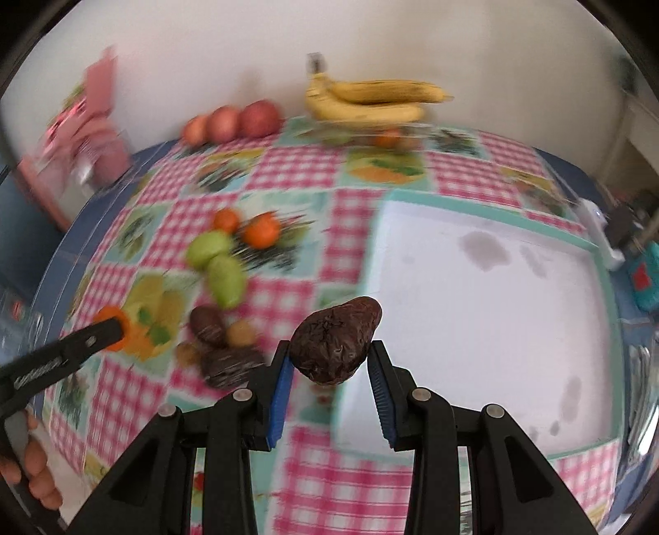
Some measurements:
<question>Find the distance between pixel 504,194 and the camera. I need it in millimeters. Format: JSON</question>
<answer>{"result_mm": 260}</answer>
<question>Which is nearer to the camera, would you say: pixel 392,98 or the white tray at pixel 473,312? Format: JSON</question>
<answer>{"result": "white tray at pixel 473,312"}</answer>
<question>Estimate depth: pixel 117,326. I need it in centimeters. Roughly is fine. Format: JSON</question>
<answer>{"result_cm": 13}</answer>
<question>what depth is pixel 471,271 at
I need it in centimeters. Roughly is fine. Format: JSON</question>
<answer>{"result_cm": 21}</answer>
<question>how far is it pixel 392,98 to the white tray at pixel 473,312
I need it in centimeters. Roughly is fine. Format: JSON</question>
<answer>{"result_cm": 31}</answer>
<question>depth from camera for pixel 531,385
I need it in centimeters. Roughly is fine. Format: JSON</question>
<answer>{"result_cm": 15}</answer>
